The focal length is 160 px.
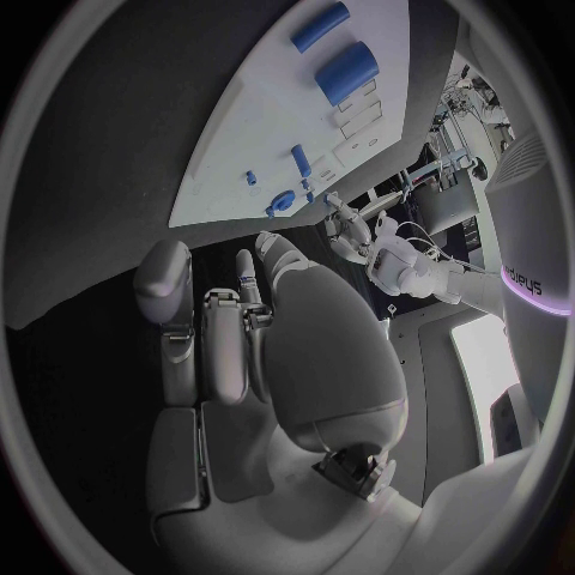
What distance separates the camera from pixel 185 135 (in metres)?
0.118

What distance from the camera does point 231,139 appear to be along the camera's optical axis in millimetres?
133

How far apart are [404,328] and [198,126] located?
333.7 cm

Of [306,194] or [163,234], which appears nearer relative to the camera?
[163,234]

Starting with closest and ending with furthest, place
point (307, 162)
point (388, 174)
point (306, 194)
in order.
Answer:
1. point (307, 162)
2. point (306, 194)
3. point (388, 174)

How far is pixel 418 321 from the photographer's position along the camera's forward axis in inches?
91.21

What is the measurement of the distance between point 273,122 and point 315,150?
4.72 inches

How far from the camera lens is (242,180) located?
20.8 centimetres

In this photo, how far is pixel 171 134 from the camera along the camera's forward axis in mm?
107

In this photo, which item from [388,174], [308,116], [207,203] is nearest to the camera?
[308,116]

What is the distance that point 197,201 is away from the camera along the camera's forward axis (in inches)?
8.41

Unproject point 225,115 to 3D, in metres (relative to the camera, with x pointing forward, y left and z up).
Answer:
(0.106, 0.052, 0.122)

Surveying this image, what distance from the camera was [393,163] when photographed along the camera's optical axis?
17.31 inches

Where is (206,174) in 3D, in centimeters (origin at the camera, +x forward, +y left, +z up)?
(15.8, 9.1, 10.5)

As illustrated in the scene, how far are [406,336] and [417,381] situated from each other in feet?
2.817

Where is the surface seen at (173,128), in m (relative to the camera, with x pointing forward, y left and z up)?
(0.102, 0.106, 0.121)

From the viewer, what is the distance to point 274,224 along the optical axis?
1.752 ft

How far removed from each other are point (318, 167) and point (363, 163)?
203 mm

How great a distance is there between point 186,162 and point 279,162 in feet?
0.426

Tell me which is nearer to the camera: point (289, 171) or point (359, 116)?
point (359, 116)

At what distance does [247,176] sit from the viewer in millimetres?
199

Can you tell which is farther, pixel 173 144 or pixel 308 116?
pixel 308 116

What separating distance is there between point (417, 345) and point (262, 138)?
294.8cm
